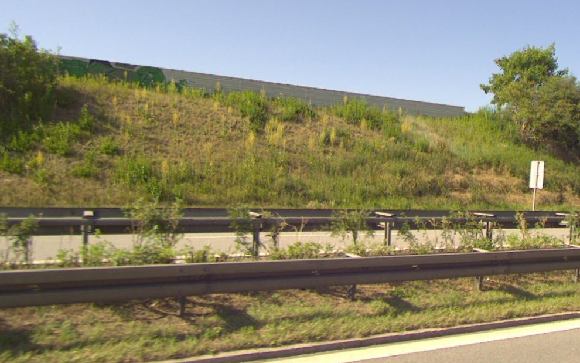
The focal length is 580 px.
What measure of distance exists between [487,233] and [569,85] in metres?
35.3

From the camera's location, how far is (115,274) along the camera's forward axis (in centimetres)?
538

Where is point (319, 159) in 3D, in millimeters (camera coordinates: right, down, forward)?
(1468, -978, 27478)

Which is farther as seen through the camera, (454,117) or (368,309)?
(454,117)

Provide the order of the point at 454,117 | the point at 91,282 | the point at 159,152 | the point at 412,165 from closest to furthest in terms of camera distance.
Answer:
the point at 91,282 < the point at 159,152 < the point at 412,165 < the point at 454,117

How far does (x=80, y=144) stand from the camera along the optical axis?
2352cm

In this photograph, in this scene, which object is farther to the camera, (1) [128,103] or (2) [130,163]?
(1) [128,103]

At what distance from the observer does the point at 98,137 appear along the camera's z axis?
23.9 m

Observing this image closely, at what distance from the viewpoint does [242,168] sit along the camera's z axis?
25.3m

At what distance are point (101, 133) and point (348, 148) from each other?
11363mm

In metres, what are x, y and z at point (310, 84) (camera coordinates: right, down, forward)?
(1.24, -5.40, 33.74)

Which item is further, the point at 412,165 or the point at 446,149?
the point at 446,149

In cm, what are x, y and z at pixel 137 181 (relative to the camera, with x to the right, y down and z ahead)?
(-571, 1, 2269)

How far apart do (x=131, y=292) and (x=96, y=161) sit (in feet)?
61.1

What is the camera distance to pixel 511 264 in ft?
24.1

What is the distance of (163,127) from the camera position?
26.2 m

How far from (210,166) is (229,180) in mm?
1025

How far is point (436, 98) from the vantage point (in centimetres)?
3770

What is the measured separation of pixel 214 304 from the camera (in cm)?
610

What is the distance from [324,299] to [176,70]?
84.5ft

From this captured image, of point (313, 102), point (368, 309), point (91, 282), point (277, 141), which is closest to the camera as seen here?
point (91, 282)

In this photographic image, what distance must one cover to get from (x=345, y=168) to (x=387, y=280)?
786 inches

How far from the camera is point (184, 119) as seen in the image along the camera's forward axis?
2730 centimetres
